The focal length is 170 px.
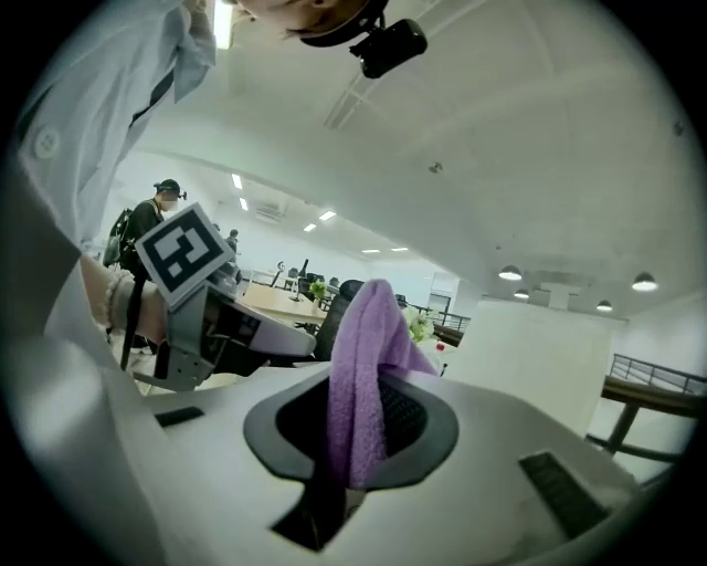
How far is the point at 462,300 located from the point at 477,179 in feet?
12.84

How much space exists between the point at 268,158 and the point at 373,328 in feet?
8.57

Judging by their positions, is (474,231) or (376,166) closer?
(376,166)

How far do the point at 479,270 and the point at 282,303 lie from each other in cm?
558.5

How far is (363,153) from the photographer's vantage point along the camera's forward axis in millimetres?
2346

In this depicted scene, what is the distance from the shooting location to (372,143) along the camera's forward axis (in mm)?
2363

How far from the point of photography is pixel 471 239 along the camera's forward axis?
12.714ft

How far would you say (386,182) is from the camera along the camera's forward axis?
2627mm

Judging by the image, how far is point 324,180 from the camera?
219.4 centimetres

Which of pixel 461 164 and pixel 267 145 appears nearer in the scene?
pixel 267 145

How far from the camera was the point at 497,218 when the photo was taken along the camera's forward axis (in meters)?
2.78

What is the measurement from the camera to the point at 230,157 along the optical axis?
1.54 m

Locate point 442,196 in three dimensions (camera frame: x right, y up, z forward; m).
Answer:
(1.835, 1.738, 3.048)

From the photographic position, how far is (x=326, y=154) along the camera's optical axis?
2.12 metres

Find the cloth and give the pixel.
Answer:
[359,376]

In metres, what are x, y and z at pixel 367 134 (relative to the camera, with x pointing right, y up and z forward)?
(0.204, 2.376, 2.222)

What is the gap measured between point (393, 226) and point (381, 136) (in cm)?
154.4

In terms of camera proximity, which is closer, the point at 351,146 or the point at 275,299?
the point at 275,299
